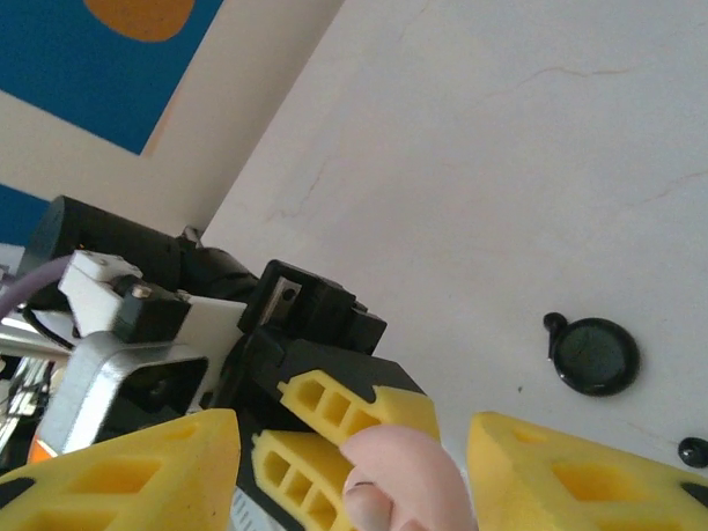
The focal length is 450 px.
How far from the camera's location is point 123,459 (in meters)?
0.07

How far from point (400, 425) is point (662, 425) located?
0.20 meters

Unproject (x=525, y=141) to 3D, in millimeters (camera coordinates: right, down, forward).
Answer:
(145, -105, 384)

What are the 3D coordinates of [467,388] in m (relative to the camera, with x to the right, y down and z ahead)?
(0.088, 0.095, 0.350)

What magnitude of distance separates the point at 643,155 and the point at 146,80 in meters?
0.64

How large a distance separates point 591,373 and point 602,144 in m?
0.17

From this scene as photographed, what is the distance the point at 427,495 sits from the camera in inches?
4.69

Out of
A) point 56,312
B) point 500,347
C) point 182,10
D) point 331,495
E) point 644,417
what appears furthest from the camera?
point 182,10

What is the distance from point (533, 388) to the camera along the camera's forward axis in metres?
0.32

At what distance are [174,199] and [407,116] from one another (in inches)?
18.07

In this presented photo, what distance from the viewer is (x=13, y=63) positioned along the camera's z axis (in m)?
0.57

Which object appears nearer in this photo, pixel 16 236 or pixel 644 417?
pixel 644 417

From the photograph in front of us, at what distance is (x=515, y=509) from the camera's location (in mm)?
69

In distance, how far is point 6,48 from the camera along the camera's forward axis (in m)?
0.56

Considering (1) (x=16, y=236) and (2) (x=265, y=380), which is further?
(1) (x=16, y=236)

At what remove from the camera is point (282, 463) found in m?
0.17

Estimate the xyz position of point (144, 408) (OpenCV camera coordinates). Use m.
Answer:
(-0.068, 0.047, 0.145)

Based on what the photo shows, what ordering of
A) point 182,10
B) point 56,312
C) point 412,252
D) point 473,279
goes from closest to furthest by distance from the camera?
point 56,312
point 473,279
point 412,252
point 182,10

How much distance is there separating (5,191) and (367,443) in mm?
728

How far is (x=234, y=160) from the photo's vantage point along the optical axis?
2.583 feet

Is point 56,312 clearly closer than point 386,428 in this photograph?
No

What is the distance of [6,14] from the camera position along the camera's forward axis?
0.55 m
